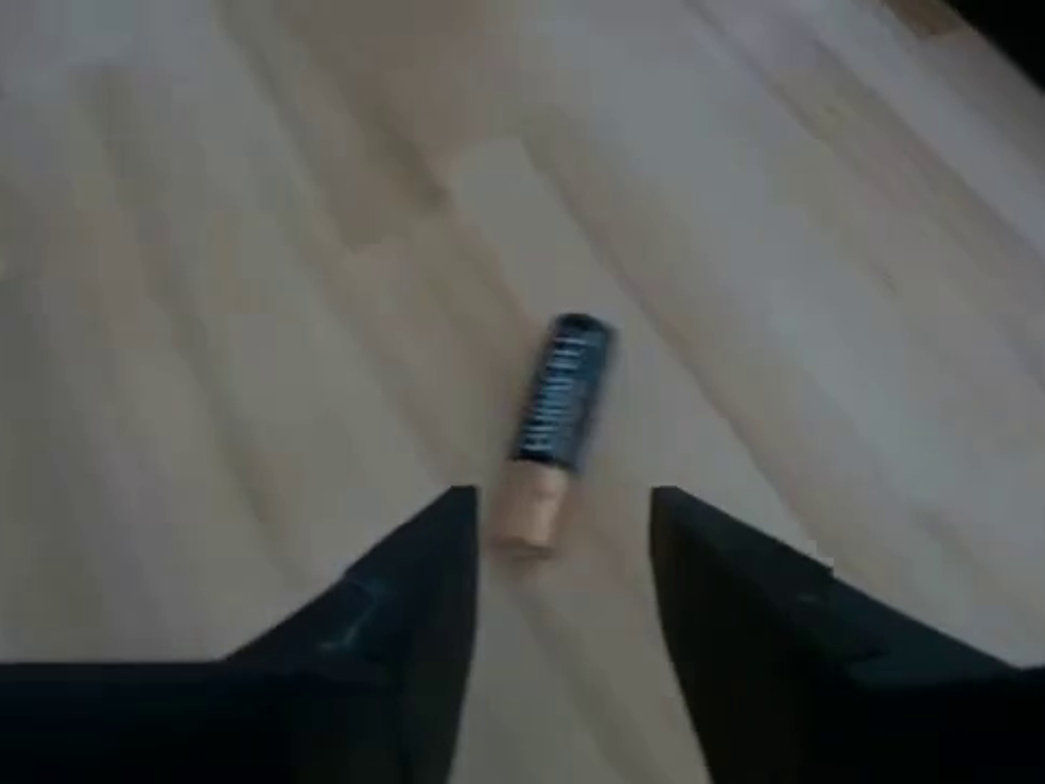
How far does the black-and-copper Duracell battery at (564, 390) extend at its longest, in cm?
5.0 cm.

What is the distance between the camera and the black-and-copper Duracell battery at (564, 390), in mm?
140 mm.

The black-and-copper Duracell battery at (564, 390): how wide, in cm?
1.3 cm.

